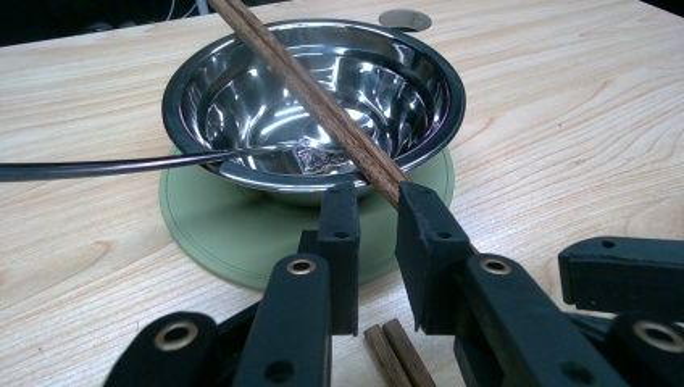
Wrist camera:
Distance of the point at [408, 128] from the lens? Give it in inches.
Answer:
7.2
What distance separates the bowl at [323, 158] from the camera? Give it in inches.
Answer:
7.3
From the camera, how far is the point at [515, 215]? Give it in inches.
Answer:
7.1
